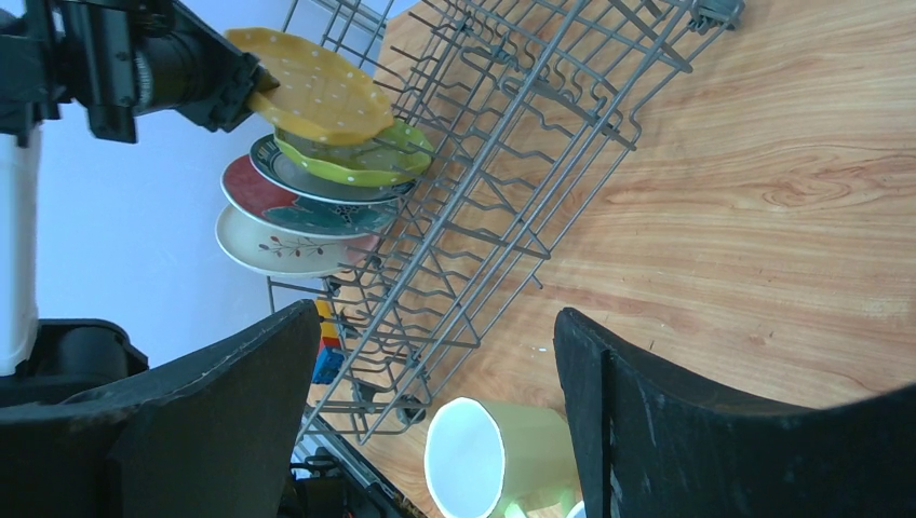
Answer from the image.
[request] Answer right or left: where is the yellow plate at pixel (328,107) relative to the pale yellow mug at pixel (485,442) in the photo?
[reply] Left
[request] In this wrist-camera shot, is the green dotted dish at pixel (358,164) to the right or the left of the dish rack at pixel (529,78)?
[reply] Left
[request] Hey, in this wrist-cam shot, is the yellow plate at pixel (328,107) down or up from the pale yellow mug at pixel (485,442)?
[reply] Up
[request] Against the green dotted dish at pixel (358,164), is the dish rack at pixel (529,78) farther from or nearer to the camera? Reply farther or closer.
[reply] Closer
